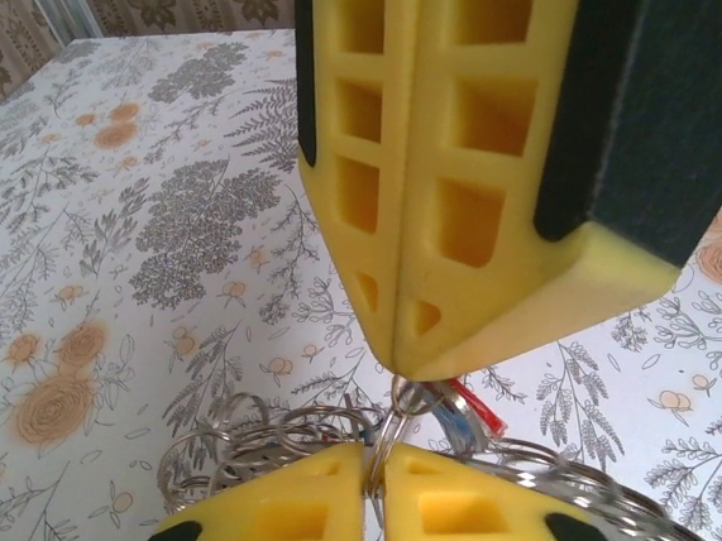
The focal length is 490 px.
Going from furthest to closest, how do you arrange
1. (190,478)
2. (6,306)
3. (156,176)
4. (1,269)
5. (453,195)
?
(156,176) → (1,269) → (6,306) → (190,478) → (453,195)

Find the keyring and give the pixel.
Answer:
(286, 437)

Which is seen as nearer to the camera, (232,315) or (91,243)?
(232,315)

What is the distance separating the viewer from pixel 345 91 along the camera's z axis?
0.072 meters

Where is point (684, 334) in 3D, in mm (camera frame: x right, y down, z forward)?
(174, 34, 260)

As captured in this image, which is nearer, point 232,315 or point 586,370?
point 586,370

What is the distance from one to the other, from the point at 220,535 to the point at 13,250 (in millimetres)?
395

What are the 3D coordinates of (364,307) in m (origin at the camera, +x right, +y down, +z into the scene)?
(0.001, 0.006, 0.078)

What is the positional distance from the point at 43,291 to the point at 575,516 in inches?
14.47

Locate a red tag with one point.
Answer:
(486, 416)

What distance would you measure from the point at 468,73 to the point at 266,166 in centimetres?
36.6

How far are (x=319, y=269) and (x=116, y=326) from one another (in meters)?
0.132

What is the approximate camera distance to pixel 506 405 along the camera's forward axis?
0.245 meters

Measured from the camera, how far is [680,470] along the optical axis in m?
0.215

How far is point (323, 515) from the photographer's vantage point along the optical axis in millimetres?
70

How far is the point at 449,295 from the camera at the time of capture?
0.062 metres

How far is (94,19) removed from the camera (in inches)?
26.03

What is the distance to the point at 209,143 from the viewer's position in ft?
1.427

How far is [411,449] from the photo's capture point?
0.275 feet
